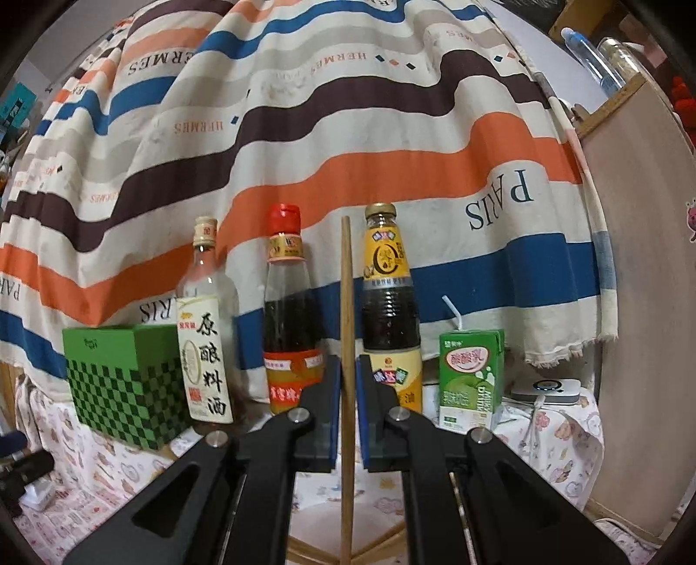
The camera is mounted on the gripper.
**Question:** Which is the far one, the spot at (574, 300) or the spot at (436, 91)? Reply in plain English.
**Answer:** The spot at (436, 91) is deeper.

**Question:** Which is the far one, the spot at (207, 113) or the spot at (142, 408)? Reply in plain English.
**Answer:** The spot at (207, 113) is deeper.

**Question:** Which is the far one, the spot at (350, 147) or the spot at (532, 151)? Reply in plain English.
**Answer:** The spot at (350, 147) is deeper.

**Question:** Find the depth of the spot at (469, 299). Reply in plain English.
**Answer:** 11.4 inches from the camera.

